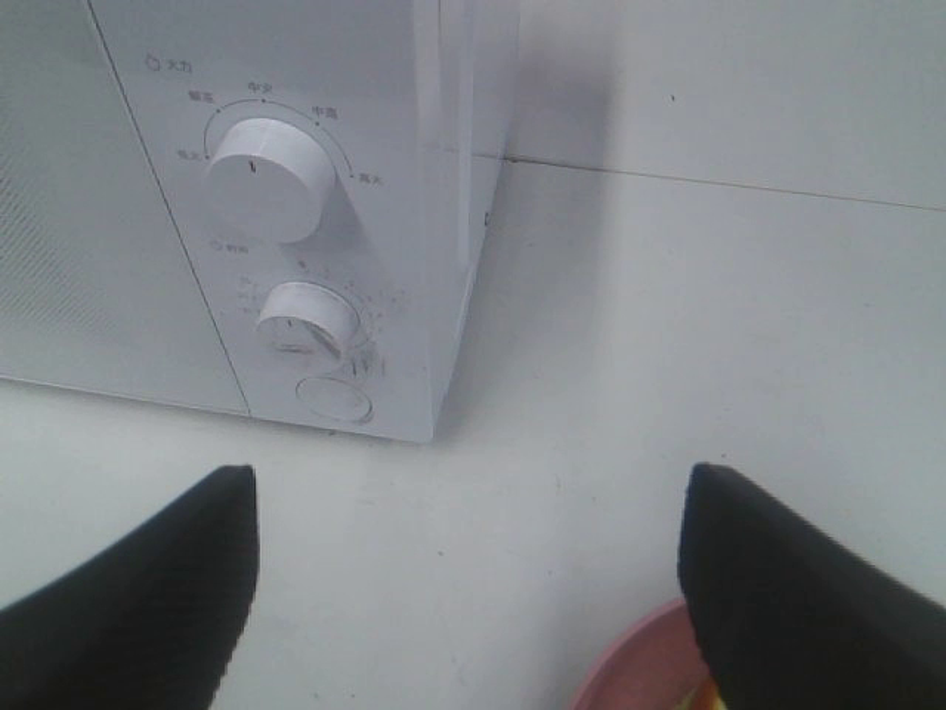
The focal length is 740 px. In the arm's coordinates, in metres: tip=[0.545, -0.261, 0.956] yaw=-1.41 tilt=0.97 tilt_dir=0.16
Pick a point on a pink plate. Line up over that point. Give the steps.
Pink plate: pixel (652, 666)
Spot straight below the gripper: below the image
Offset right in the image ≈ 0.080 m
Offset up in the image ≈ 0.016 m
Image right, in the arm's axes = (cos(yaw), sin(yaw)) = (cos(-1.41), sin(-1.41)) = (0.160, -0.987)
Image up, in the arm's axes = (-sin(yaw), cos(yaw)) = (0.987, 0.160)
Move = offset right × image right + offset up × image up = 0.080 × (0.160, -0.987) + 0.016 × (0.987, 0.160) = (0.029, -0.076) m
Target = tip + move = (0.545, -0.261) + (0.029, -0.076) = (0.574, -0.337) m
Distance to move = √(0.029² + (-0.076)²) = 0.081 m
Lined up to begin with (within 0.02 m)? 0.081 ≥ 0.02, so no
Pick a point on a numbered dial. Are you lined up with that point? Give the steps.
Numbered dial: pixel (306, 321)
Spot straight below the gripper: below the image
Offset right in the image ≈ -0.058 m
Offset up in the image ≈ 0.117 m
Image right, in the arm's axes = (cos(yaw), sin(yaw)) = (cos(-1.41), sin(-1.41)) = (0.160, -0.987)
Image up, in the arm's axes = (-sin(yaw), cos(yaw)) = (0.987, 0.160)
Move = offset right × image right + offset up × image up = -0.058 × (0.160, -0.987) + 0.117 × (0.987, 0.160) = (0.106, 0.076) m
Target = tip + move = (0.545, -0.261) + (0.106, 0.076) = (0.651, -0.185) m
Distance to move = √(0.106² + 0.076²) = 0.130 m
Lined up (within 0.02 m)? 0.130 ≥ 0.02, so no
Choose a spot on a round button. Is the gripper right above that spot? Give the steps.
Round button: pixel (271, 173)
Spot straight below the gripper: below the image
Offset right in the image ≈ -0.058 m
Offset up in the image ≈ 0.123 m
Image right, in the arm's axes = (cos(yaw), sin(yaw)) = (cos(-1.41), sin(-1.41)) = (0.160, -0.987)
Image up, in the arm's axes = (-sin(yaw), cos(yaw)) = (0.987, 0.160)
Move = offset right × image right + offset up × image up = -0.058 × (0.160, -0.987) + 0.123 × (0.987, 0.160) = (0.112, 0.077) m
Target = tip + move = (0.545, -0.261) + (0.112, 0.077) = (0.657, -0.184) m
Distance to move = √(0.112² + 0.077²) = 0.136 m
Lined up (within 0.02 m)? 0.136 ≥ 0.02, so no
